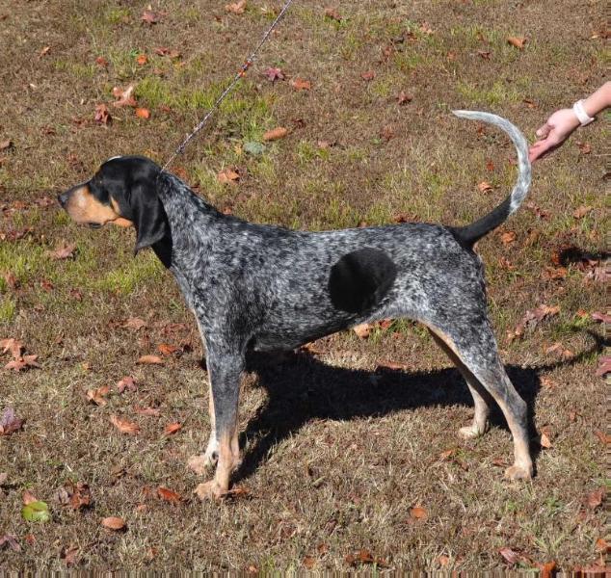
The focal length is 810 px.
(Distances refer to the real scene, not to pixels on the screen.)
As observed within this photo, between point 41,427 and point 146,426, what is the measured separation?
0.77 metres

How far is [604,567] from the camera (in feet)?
16.0

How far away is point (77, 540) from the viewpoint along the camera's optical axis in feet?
16.4

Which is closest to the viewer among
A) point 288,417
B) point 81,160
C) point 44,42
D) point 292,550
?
point 292,550

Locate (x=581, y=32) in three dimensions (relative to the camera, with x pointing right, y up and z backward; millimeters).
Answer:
(4682, 4355, -13664)

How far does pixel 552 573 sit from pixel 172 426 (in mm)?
2884

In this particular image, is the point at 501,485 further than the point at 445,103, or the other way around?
the point at 445,103

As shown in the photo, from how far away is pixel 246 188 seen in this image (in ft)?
31.6

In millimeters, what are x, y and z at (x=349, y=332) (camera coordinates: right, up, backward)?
(402, -402, -7395)

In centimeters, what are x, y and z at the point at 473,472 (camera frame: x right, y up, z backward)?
(119, -130, -571)

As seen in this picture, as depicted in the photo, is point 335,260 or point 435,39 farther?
point 435,39

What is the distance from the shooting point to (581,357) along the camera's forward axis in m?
6.96

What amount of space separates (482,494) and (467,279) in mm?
1484

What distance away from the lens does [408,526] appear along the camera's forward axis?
5223mm

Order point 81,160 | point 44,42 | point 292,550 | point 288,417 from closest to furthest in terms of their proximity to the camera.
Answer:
point 292,550 → point 288,417 → point 81,160 → point 44,42

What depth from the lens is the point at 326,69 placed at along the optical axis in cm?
1206

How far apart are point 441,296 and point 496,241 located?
3.42 meters

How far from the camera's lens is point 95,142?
10250 mm

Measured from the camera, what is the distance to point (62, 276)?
7.98 meters

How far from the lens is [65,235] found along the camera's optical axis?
8.62 metres

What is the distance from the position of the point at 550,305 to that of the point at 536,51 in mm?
6722

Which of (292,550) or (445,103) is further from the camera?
(445,103)

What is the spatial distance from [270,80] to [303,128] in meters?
1.35
